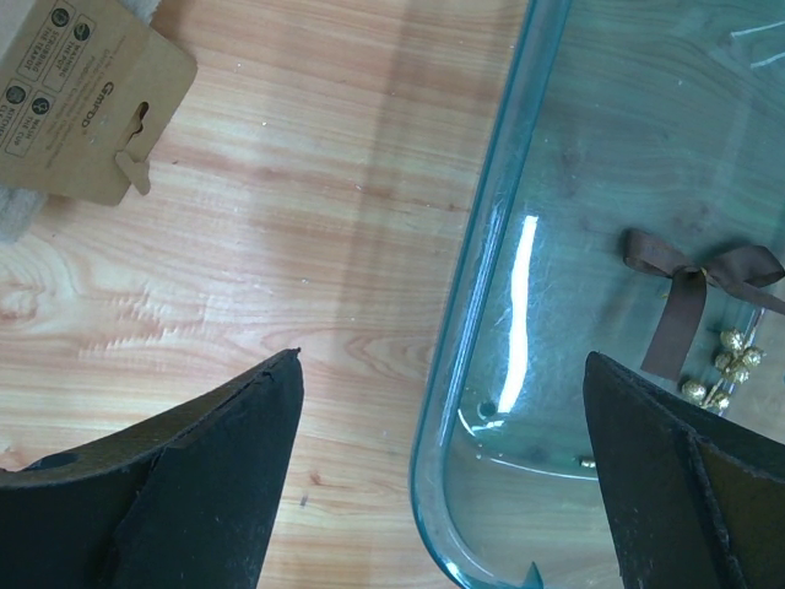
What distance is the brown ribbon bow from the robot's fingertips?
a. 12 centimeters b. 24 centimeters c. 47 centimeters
b
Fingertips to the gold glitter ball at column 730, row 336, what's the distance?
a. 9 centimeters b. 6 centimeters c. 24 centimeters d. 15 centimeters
c
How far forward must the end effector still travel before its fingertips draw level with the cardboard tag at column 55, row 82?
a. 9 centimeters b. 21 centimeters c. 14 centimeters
a
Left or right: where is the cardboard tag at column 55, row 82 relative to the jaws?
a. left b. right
a
